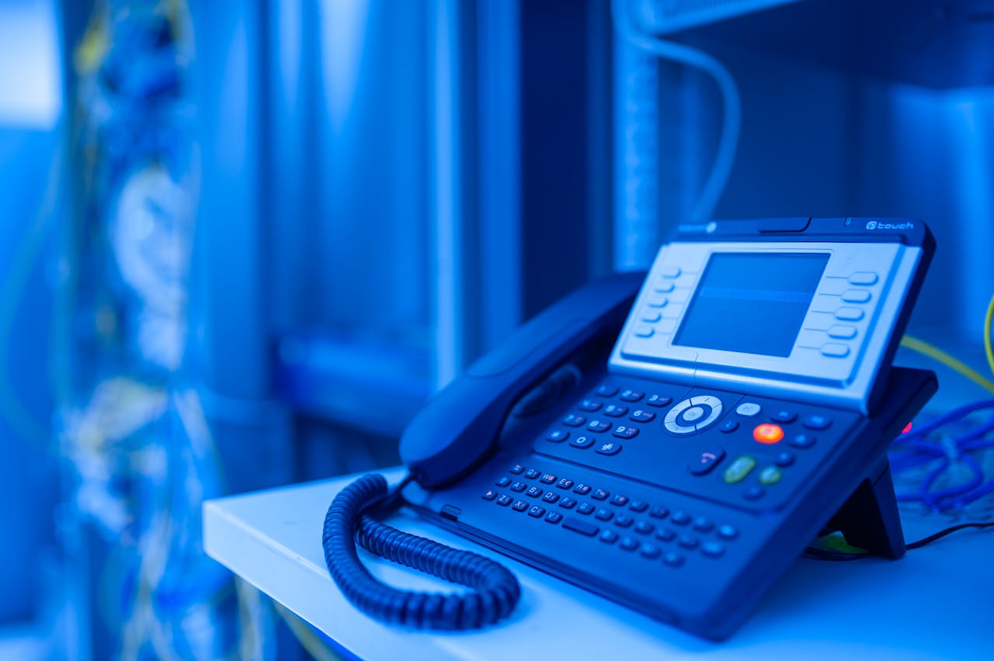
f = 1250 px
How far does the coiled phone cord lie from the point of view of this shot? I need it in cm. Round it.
61
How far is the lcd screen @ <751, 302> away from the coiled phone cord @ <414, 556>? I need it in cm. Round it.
22
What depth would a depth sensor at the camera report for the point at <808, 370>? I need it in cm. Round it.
60
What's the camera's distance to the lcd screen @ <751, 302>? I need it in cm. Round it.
65
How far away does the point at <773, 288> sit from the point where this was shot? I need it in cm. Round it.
64
